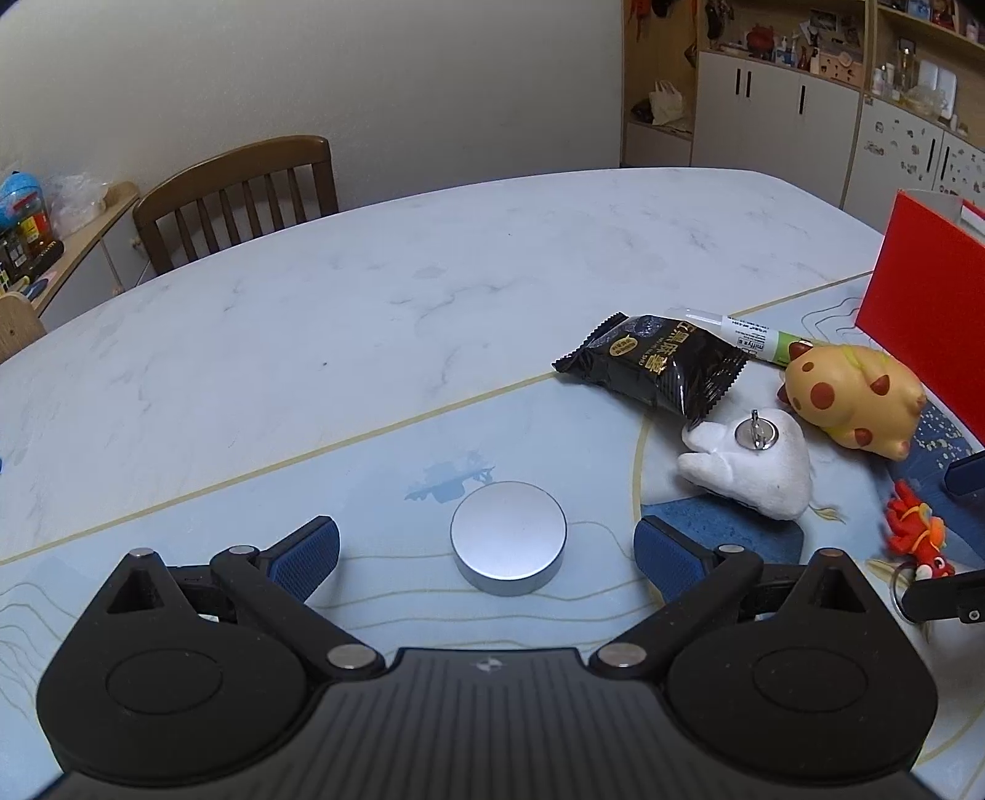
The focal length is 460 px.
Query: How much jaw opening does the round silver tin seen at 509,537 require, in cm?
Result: around 3.9 centimeters
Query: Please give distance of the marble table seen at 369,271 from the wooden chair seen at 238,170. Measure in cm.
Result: around 73.2 centimeters
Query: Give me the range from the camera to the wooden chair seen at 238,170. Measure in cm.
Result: around 75.8 centimeters
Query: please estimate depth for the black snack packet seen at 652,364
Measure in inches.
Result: around 7.2 inches
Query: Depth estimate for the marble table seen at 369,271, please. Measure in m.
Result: around 0.314 meters
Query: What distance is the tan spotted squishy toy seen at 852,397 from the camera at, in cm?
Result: around 15.4 centimeters
